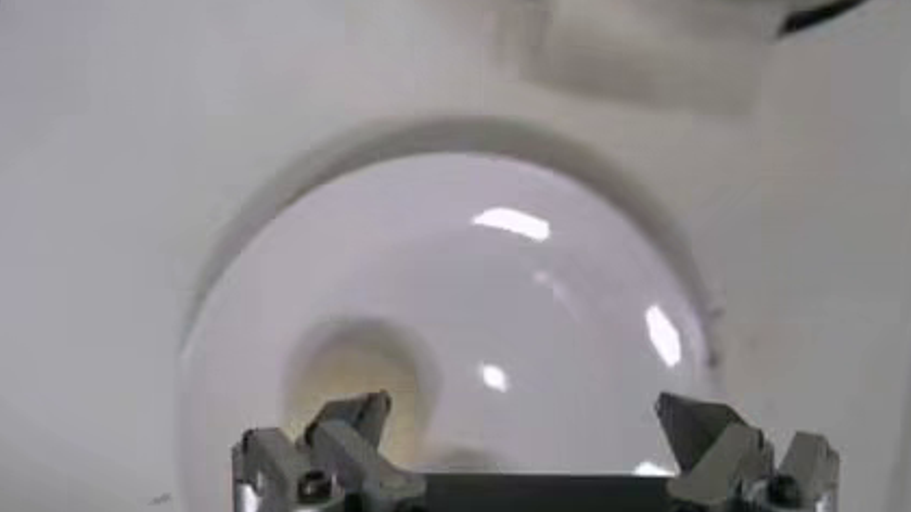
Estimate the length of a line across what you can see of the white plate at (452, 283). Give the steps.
Actual span ~ 29.3 cm
Edges: (178, 427), (672, 269)
Span in the image = sqrt((672 - 178)**2 + (427 - 269)**2) = 519 px
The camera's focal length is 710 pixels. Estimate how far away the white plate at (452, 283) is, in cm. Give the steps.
Depth = focal length * actual span / span in the image = 710 * 29.3 / 519 = 40.1 cm
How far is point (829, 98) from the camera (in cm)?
44.7
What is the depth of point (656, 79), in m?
0.424
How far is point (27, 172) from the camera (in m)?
0.386
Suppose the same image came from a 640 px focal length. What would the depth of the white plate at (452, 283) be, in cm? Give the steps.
Depth = focal length * actual span / span in the image = 640 * 29.3 / 519 = 36.1 cm
